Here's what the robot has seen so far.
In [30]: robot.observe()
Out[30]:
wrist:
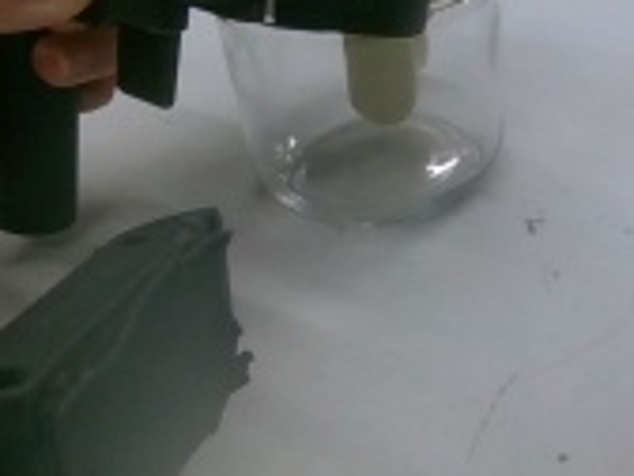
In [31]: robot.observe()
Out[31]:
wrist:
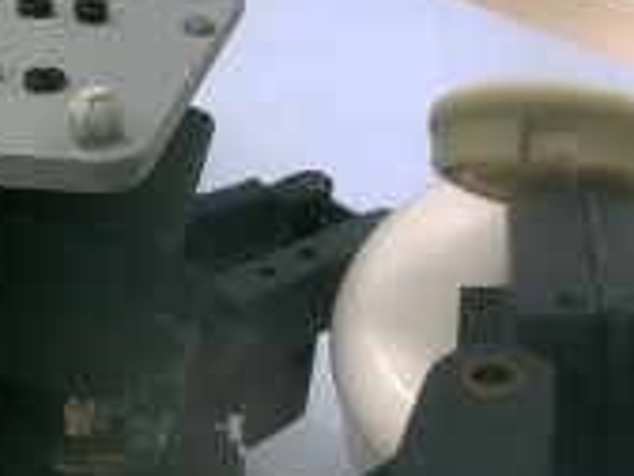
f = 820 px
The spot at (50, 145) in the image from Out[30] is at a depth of 0.246 m.
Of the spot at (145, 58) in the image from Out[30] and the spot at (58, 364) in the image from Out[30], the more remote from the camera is the spot at (145, 58) in the image from Out[30].
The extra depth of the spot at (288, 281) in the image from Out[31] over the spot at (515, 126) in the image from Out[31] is 0.067 m.
